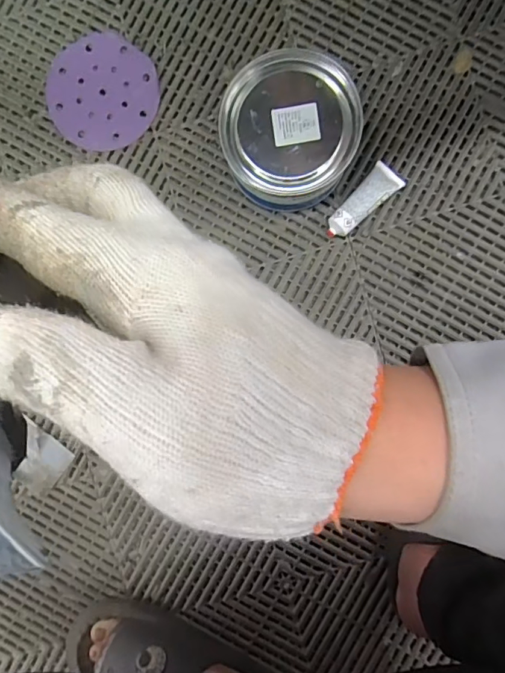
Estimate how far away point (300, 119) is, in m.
0.508
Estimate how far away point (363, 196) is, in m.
0.586
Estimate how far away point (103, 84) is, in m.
0.606
